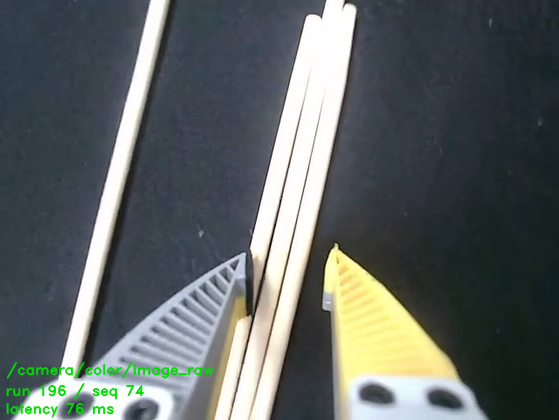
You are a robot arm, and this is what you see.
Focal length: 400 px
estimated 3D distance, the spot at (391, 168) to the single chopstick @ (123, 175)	10.5 centimetres
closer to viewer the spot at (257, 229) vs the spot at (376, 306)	the spot at (376, 306)
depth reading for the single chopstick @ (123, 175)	16.0 centimetres
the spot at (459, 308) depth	14.7 centimetres
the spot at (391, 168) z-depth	14.6 centimetres
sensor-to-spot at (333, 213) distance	15.1 centimetres
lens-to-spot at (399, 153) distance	14.5 centimetres
